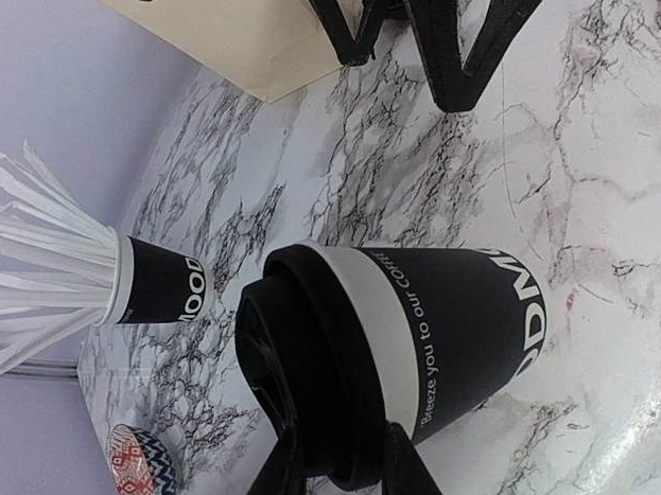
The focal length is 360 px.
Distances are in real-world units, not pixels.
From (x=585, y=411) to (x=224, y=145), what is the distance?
404 mm

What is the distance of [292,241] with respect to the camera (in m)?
0.29

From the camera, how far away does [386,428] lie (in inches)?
3.40

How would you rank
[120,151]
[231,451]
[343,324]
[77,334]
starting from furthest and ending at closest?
[77,334]
[120,151]
[231,451]
[343,324]

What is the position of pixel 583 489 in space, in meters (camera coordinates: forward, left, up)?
(0.131, -0.138, -0.133)

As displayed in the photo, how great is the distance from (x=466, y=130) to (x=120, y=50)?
50.7 cm

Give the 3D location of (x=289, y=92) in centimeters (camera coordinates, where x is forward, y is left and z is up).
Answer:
(33.4, 4.2, 15.4)

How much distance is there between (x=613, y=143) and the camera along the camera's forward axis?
160mm

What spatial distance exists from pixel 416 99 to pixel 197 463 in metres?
0.40

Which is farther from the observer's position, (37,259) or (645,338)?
(37,259)

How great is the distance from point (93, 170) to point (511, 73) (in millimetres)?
584

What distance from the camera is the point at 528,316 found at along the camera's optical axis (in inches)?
4.99

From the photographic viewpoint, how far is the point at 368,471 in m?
0.09

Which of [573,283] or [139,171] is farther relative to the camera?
[139,171]

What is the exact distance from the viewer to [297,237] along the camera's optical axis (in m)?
0.29

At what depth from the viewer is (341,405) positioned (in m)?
0.09

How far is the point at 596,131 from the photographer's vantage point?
0.17 meters

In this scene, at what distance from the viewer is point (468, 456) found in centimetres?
17.5

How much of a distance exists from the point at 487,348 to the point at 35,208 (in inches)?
13.10

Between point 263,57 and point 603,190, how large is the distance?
11.04 inches

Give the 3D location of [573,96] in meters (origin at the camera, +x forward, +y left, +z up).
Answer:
(0.178, -0.154, 0.097)

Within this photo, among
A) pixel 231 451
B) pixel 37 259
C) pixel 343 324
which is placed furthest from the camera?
pixel 231 451

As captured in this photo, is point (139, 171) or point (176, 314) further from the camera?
point (139, 171)
